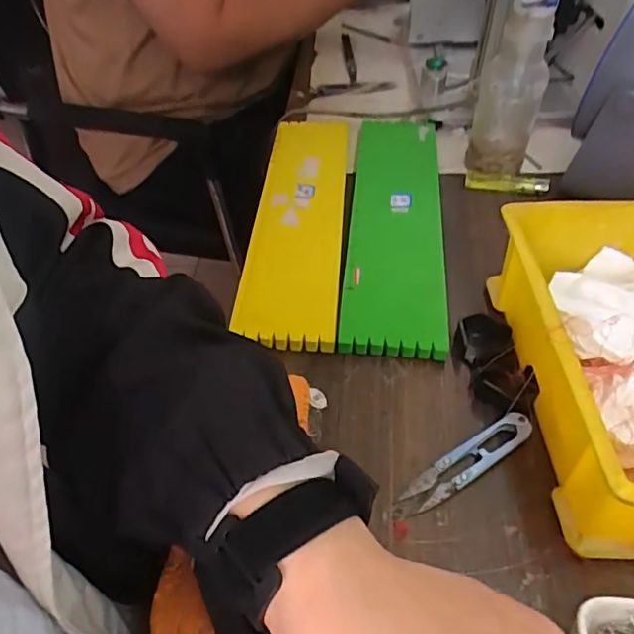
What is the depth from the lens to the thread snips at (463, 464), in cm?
35.2
